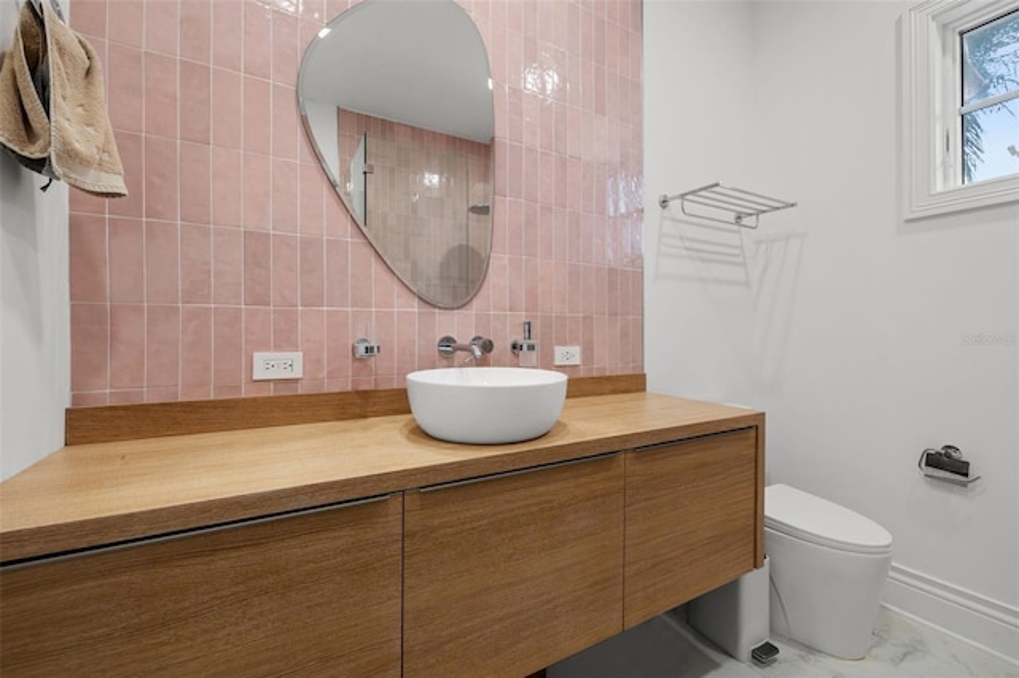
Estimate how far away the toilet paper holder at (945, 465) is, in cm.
170.4
